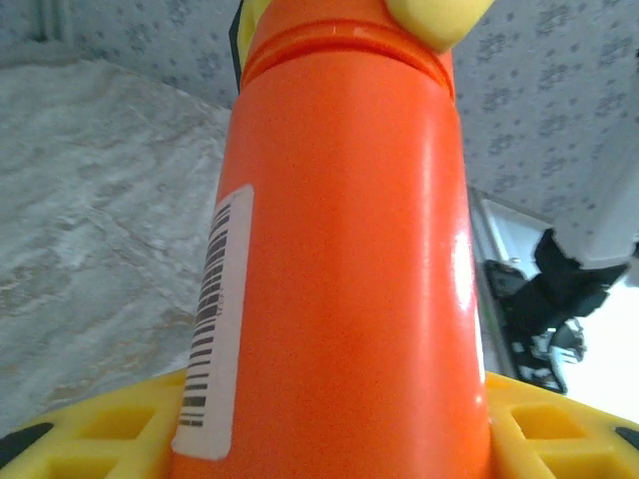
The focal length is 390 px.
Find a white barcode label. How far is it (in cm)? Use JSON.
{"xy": [205, 426], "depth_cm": 5.3}
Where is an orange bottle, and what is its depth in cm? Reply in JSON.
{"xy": [335, 368], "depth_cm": 4.9}
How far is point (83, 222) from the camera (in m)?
0.384
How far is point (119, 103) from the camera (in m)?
0.536
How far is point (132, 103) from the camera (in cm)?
54.7
